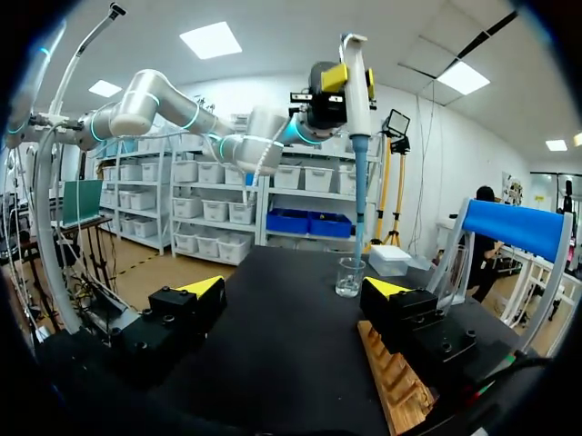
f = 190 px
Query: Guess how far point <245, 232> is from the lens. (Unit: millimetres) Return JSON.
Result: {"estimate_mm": 2291}
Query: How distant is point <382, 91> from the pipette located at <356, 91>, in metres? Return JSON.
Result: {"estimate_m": 2.781}
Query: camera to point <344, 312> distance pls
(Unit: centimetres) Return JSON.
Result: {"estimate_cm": 35.6}
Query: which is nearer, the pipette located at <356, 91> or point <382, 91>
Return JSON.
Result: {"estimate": "pipette located at <356, 91>"}
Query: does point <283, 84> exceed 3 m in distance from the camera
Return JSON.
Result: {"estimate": false}
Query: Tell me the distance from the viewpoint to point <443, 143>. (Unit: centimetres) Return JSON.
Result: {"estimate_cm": 214.3}
